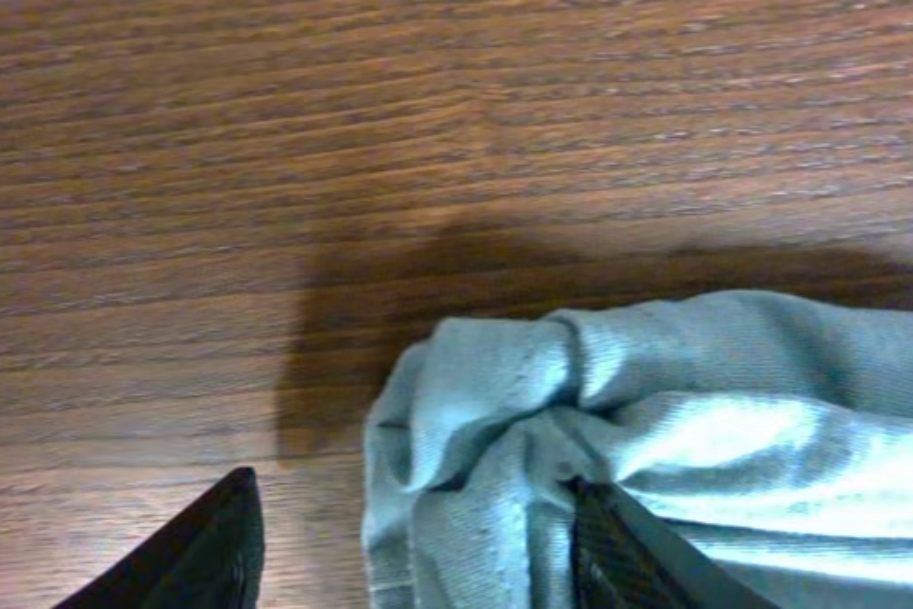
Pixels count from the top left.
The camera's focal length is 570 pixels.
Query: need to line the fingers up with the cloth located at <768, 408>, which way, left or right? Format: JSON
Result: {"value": "right"}
